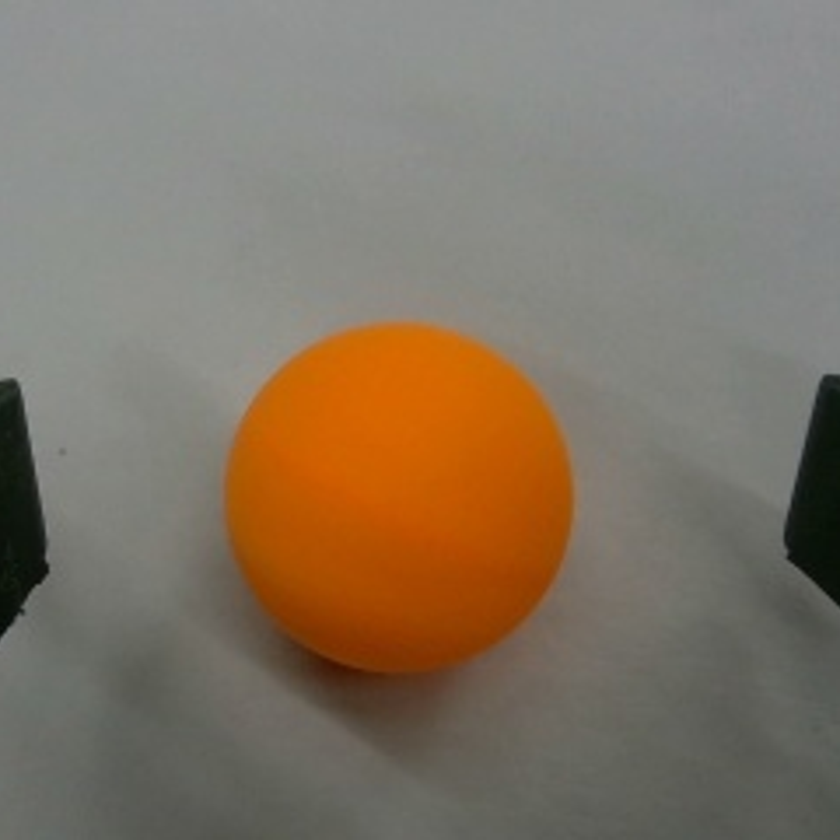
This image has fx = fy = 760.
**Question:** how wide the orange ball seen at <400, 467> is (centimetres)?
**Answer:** Looks like 3.8 centimetres.

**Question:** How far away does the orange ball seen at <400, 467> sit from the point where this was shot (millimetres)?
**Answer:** 79 millimetres or so.

